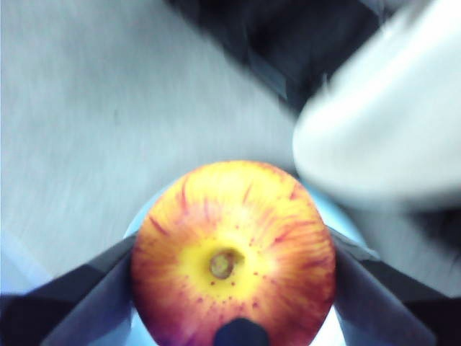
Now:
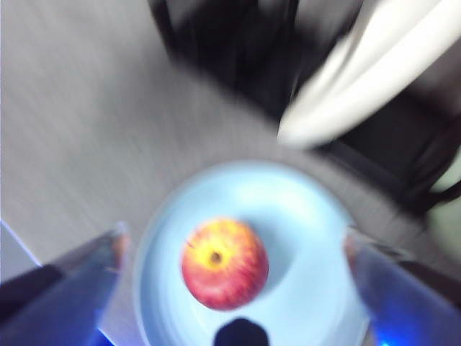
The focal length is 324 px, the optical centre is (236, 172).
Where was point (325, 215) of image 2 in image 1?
hidden
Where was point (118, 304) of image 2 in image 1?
hidden
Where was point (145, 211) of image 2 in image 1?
[132, 203]
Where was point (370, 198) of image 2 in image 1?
[405, 225]
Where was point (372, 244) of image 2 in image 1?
on the gripper
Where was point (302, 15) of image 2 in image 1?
out of view
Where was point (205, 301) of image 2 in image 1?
out of view
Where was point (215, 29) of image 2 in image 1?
out of view
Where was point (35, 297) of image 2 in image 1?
on the gripper
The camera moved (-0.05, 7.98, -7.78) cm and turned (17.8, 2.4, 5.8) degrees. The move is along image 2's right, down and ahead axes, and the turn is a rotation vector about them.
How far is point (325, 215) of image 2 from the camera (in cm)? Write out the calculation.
Same point in image 1: hidden, so can't triangulate
Depth by eye: about 30.1 cm
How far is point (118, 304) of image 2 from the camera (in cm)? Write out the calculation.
Same point in image 1: hidden, so can't triangulate
Depth by eye: about 29.9 cm
